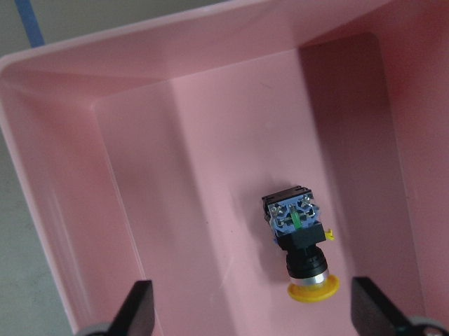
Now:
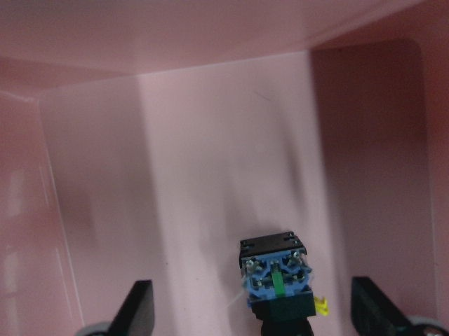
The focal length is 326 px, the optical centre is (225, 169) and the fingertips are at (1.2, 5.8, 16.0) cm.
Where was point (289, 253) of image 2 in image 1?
[302, 197]
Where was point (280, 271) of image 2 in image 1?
[297, 211]
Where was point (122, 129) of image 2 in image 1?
[162, 122]
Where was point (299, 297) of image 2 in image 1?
[313, 228]
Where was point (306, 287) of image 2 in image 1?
[317, 221]
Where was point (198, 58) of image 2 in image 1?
[217, 62]
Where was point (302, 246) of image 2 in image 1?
[310, 190]
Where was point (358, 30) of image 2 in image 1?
[332, 30]
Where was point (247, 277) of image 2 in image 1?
[273, 219]
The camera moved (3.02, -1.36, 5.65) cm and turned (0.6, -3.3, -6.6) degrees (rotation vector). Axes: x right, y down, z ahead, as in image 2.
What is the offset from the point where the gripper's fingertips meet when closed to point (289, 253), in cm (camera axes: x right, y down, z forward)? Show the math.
Match in image 1: (302, 197)
Lens distortion: small
Corrected for the turn = (302, 197) rotated by (-0.6, 3.3, 6.6) degrees = (318, 211)
Disparity in y = 211 - 253 = -42 px
Pixels from centre = 211 - 169 = 42 px
Depth = (focal length × move down - pixels from centre × move ahead) / disparity = (326 × (-1.36) - 42 × 5.65) / (-42) = (-443.36 - 237.3) / (-42) = -680.66 / (-42) = 16.2 cm
Right of the camera = (x - centre x) × depth / focal length = (289 - 225) × 16.2 / 326 = 3.2 cm
Down from the camera = (y - centre y) × depth / focal length = (253 - 169) × 16.2 / 326 = 4.2 cm
From the fingertips = (right, down, depth) - fingertips = (3.2, 4.2, 16.2) - (1.2, 5.8, 16.0) = (2.0, -1.6, 0.2) cm
Between the fingers? maybe
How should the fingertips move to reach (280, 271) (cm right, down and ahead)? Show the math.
Match in image 1: (297, 211)
Lens distortion: small
Corrected for the turn = (297, 211) rotated by (-0.6, 3.3, 6.6) degrees = (311, 224)
Disparity in y = 224 - 271 = -47 px
Pixels from centre = 224 - 169 = 55 px
Depth = (focal length × move down - pixels from centre × move ahead) / disparity = (326 × (-1.36) - 55 × 5.65) / (-47) = (-443.36 - 310.75) / (-47) = -754.11 / (-47) = 16.0 cm
Right of the camera = (x - centre x) × depth / focal length = (280 - 225) × 16.0 / 326 = 2.7 cm
Down from the camera = (y - centre y) × depth / focal length = (271 - 169) × 16.0 / 326 = 5.0 cm
From the fingertips = (right, down, depth) - fingertips = (2.7, 5.0, 16.0) - (1.2, 5.8, 16.0) = (1.5, -0.8, 0.0) cm
Between the fingers? yes
